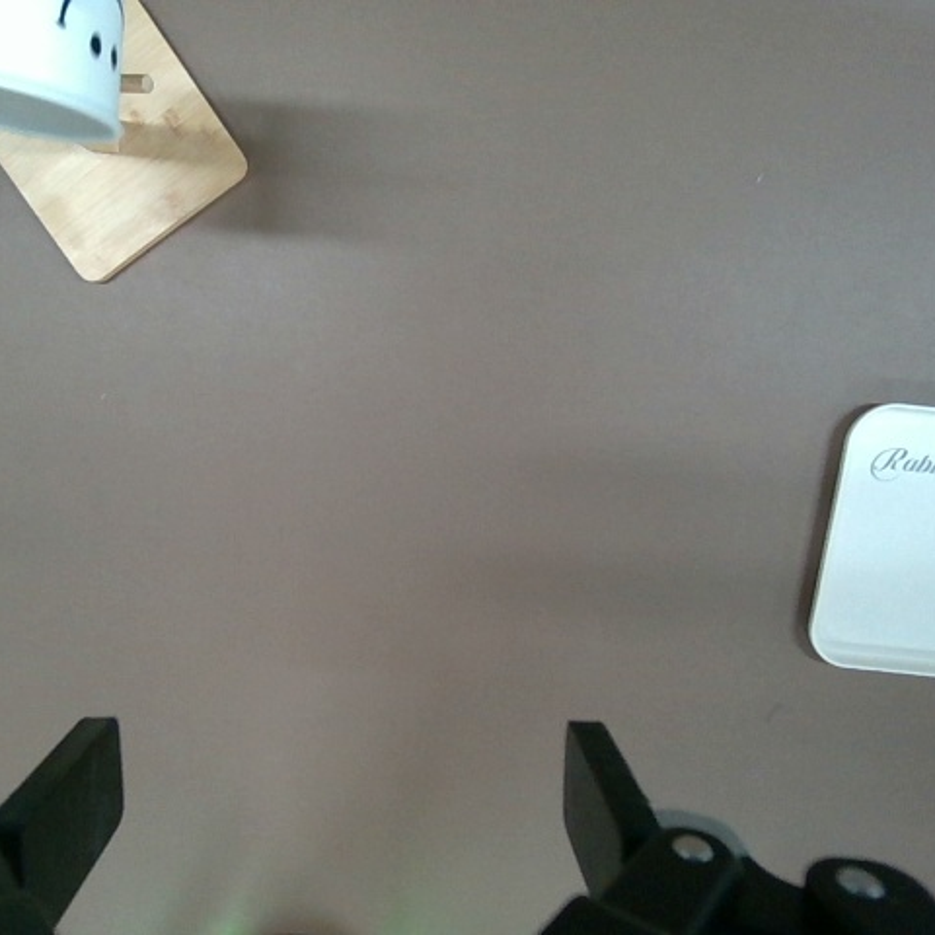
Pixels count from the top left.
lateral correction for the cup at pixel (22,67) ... left
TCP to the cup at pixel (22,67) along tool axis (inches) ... 6.5
